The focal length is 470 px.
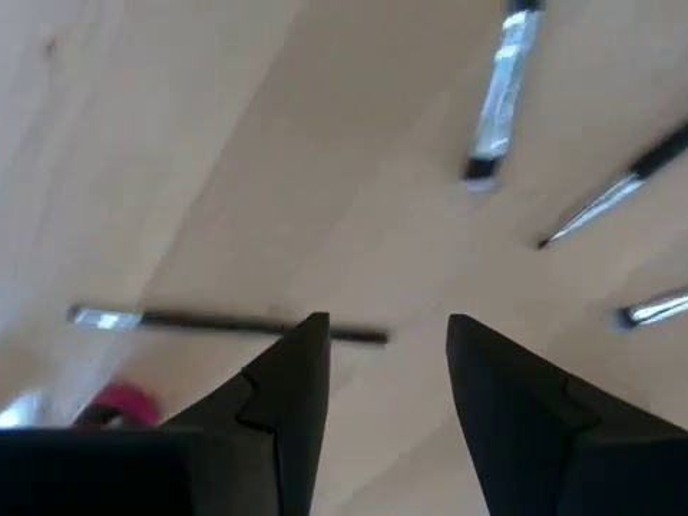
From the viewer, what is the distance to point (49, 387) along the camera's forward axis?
0.237 meters

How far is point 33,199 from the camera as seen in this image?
0.184 metres

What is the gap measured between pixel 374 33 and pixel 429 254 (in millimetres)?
76

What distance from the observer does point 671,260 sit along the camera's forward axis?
157 millimetres

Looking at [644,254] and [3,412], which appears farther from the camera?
[3,412]

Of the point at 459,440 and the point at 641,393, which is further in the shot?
the point at 459,440

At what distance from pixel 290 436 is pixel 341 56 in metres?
0.117

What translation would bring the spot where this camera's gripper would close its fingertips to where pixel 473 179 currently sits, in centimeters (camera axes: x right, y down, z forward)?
(3.1, -4.3, 4.3)

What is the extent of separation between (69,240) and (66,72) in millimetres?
67

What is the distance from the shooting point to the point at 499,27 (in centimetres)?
13.2

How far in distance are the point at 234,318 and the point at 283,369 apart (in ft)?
0.417

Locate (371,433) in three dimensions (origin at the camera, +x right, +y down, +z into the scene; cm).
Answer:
(1.3, 8.2, 21.8)

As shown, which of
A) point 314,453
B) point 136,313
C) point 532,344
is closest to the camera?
point 314,453

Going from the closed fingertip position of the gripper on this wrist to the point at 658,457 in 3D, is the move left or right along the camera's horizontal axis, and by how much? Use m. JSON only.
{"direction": "right", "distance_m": 0.018}

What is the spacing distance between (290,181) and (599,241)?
109 mm

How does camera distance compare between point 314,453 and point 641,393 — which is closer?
point 314,453

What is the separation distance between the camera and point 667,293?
0.163 metres

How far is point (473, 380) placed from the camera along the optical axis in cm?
8.8

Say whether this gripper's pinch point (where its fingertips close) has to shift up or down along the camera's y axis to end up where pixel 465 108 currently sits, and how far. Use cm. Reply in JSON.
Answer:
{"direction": "up", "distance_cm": 6.4}

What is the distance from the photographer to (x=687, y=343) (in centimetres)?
17.2

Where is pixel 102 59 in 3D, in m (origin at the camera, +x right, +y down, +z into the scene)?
(-0.080, -0.066, 0.154)

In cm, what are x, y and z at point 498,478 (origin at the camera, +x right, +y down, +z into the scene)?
(2.7, 3.8, 8.0)

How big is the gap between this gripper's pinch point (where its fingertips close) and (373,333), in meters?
0.082

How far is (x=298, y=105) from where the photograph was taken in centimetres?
15.1

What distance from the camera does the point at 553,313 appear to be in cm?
17.4

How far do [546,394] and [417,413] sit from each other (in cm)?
15.0

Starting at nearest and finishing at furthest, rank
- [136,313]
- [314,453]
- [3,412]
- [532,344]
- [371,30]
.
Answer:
[314,453]
[371,30]
[532,344]
[136,313]
[3,412]
